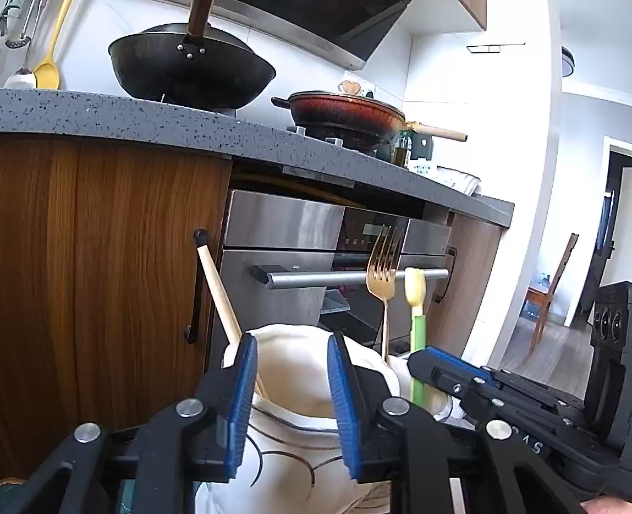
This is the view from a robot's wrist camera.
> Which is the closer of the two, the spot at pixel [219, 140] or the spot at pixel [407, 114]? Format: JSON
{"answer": "spot at pixel [219, 140]"}
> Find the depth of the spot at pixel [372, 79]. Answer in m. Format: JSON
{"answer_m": 1.252}
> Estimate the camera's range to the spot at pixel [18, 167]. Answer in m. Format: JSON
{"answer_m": 0.232}
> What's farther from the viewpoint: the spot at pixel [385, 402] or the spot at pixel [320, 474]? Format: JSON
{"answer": "spot at pixel [320, 474]"}
